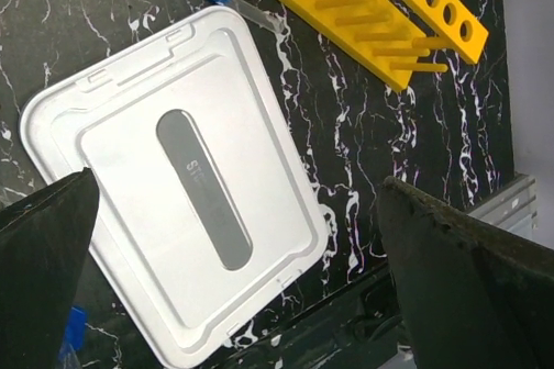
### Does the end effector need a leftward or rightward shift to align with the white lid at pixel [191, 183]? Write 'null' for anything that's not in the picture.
left

